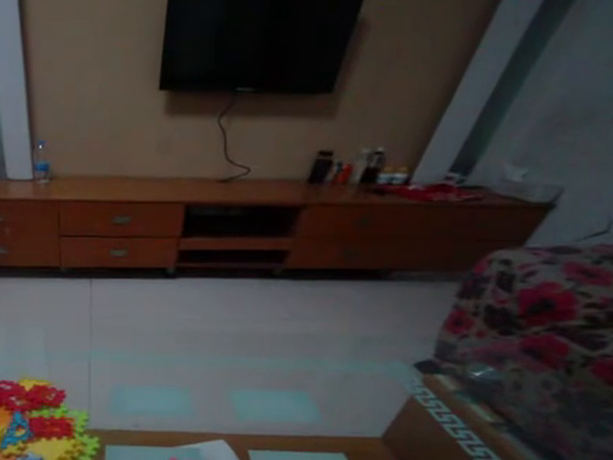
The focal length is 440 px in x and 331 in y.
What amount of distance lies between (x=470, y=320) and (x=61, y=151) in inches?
67.22

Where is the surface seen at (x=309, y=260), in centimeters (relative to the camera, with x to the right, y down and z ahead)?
(1.8, 16.6, 207.1)

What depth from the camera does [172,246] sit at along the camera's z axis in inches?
77.03

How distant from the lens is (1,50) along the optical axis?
1644 millimetres

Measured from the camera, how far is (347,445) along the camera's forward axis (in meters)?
0.996

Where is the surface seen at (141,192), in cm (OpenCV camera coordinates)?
(-67.9, -24.9, 196.5)

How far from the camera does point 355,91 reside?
2.349 meters

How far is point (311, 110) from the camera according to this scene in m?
2.313

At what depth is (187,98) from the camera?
2067 mm

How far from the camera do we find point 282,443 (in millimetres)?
974

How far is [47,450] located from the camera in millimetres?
387

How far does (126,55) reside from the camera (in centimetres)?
187.2

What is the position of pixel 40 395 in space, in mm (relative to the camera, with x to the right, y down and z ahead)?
(-337, 287, 492)
